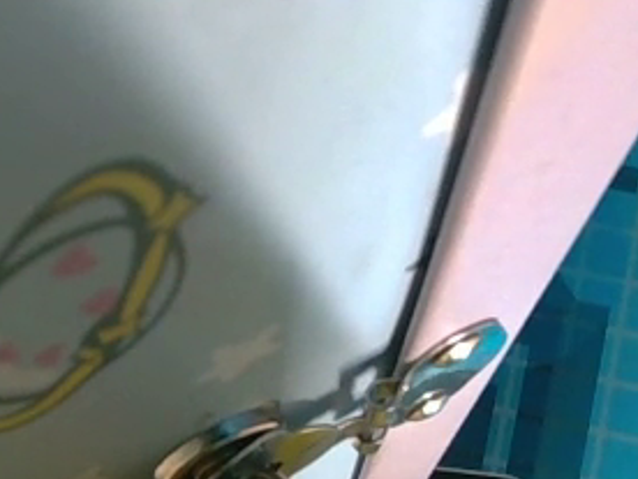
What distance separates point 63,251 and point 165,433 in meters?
0.029

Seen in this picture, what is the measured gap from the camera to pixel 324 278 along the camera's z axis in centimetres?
6.0

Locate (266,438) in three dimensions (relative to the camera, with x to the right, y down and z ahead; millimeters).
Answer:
(-4, 17, 77)

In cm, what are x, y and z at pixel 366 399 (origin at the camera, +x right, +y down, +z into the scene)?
(0.4, 1.5, 8.5)

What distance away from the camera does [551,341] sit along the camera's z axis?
0.683 metres

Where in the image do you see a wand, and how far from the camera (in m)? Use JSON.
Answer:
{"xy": [15, 332], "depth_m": 0.046}

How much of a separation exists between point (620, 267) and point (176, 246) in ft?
2.244

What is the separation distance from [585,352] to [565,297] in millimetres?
44

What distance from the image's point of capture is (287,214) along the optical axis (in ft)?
0.166

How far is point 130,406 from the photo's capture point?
61 millimetres

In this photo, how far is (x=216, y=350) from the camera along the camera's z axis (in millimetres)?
61

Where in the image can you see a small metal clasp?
(442, 369)

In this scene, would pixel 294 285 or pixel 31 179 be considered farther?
pixel 294 285

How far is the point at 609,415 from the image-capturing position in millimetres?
670

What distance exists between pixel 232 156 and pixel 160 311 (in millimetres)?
13

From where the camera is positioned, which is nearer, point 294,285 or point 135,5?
point 135,5

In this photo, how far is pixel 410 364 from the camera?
8.1cm

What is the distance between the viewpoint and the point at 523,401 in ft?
2.216
